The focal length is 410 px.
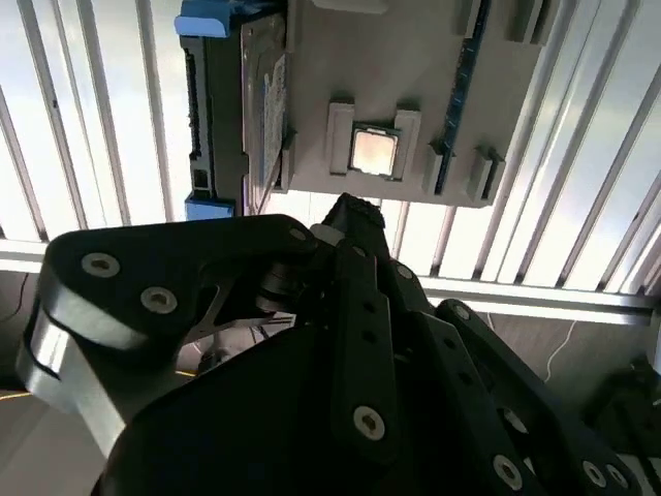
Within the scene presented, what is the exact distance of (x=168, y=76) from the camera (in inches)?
11.65

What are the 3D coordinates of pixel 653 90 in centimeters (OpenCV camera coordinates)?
(23.3, -11.2, 29.0)

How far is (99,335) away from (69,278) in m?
0.011

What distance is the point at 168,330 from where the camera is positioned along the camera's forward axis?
6.9 centimetres

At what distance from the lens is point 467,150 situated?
30.9 cm

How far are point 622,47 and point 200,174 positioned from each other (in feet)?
0.967

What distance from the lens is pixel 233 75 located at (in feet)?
0.486

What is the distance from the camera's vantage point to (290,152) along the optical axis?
0.288 metres

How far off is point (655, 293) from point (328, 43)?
37.7cm

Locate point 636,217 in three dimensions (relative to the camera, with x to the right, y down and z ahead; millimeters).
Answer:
(262, -24, 344)

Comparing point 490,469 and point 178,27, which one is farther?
point 178,27

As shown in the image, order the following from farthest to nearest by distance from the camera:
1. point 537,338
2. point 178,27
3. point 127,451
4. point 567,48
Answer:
point 537,338
point 567,48
point 178,27
point 127,451

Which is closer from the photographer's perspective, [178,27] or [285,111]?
[178,27]

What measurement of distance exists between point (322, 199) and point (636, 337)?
388 mm

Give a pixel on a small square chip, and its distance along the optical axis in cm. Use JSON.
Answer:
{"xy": [371, 152], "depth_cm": 30.4}

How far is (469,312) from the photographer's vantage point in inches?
4.78

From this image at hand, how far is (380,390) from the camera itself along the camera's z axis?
0.072 m

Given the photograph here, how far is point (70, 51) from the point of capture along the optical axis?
0.289 m

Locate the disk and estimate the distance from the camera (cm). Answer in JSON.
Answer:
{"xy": [222, 102], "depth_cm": 15.4}
